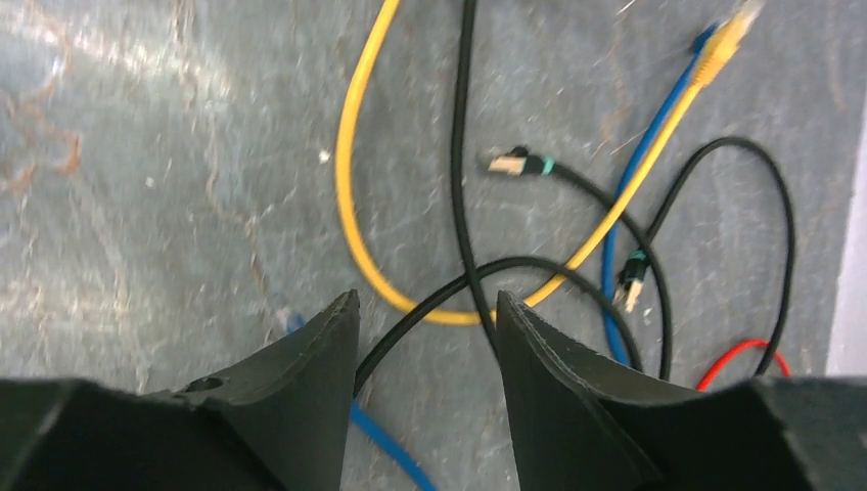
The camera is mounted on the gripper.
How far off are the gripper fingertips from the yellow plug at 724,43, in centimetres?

Approximately 21.1 centimetres

